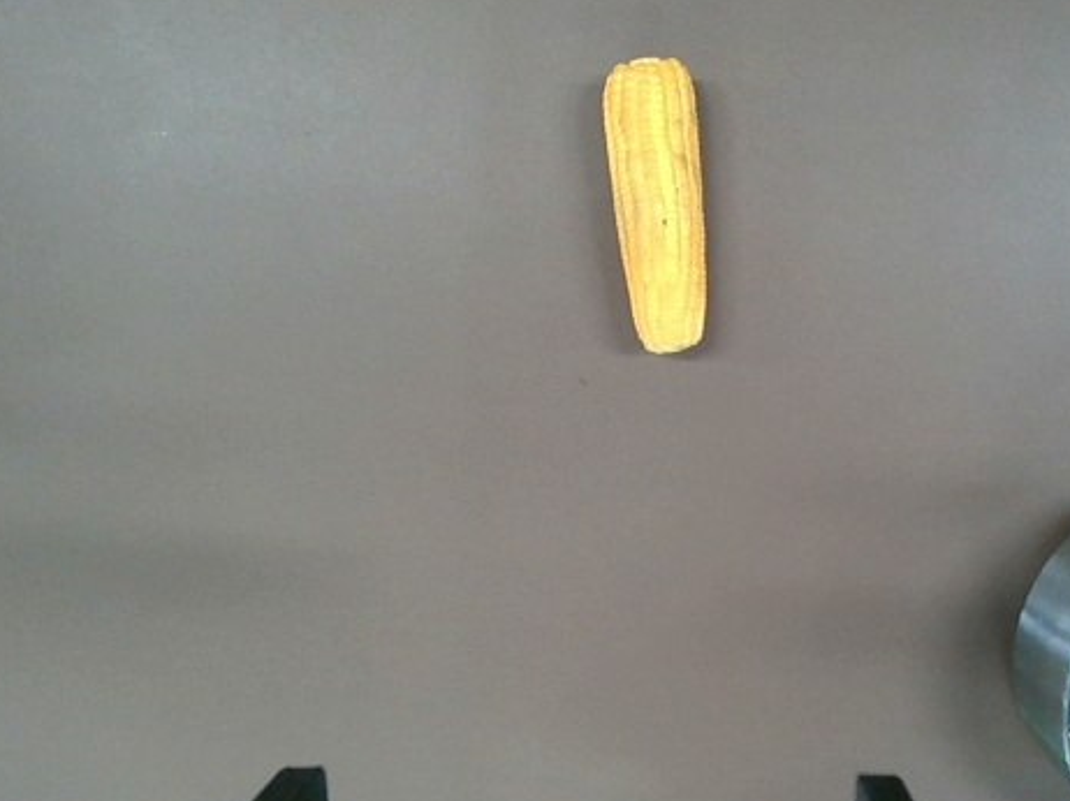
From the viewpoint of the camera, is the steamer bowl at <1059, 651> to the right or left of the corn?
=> Right
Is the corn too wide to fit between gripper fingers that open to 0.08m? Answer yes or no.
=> No
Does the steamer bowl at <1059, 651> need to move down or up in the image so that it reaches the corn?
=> Up
